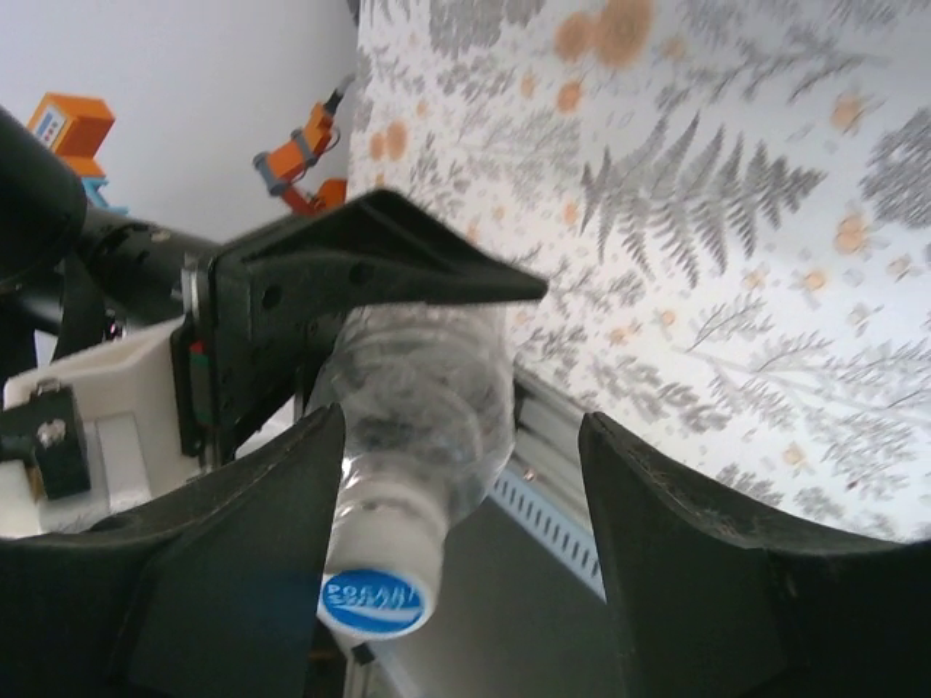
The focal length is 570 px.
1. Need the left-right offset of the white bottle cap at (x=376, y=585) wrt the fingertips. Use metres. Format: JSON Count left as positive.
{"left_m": 0.019}
